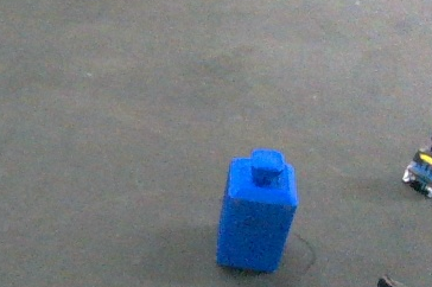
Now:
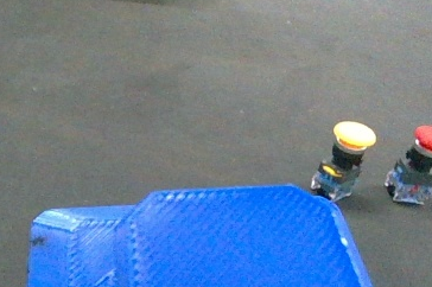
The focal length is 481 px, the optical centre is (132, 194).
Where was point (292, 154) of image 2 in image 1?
[377, 142]
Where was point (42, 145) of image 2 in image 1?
[99, 132]
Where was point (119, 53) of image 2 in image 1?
[176, 38]
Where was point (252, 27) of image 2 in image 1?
[317, 9]
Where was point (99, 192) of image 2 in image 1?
[164, 183]
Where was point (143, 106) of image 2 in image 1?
[205, 91]
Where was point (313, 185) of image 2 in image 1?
[406, 177]
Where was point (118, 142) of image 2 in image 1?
[181, 130]
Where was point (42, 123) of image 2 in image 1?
[98, 110]
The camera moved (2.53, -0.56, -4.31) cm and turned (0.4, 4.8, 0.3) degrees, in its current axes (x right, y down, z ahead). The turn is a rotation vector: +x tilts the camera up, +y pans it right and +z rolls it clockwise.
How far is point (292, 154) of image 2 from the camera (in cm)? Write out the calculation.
In image 1: (377, 142)
Lens distortion: small
With the camera's turn undone = (377, 142) rotated by (-0.4, -4.8, -0.3) degrees = (328, 146)
Disparity in x = 328 - 292 = 36 px
Pixels from centre = 328 - 132 = 196 px
Depth = (focal length * move right - pixels from centre * move ahead) / disparity = (481 * 2.53 - 196 * (-4.31)) / 36 = (1216.93 - (-844.76)) / 36 = 2061.69 / 36 = 57.3 cm
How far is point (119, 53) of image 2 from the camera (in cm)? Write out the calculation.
In image 1: (176, 38)
Lens distortion: small
With the camera's turn undone = (176, 38) rotated by (-0.4, -4.8, -0.3) degrees = (135, 42)
Disparity in x = 135 - 119 = 16 px
Pixels from centre = 135 - 132 = 3 px
Depth = (focal length * move right - pixels from centre * move ahead) / disparity = (481 * 2.53 - 3 * (-4.31)) / 16 = (1216.93 - (-12.93)) / 16 = 1229.86 / 16 = 76.9 cm
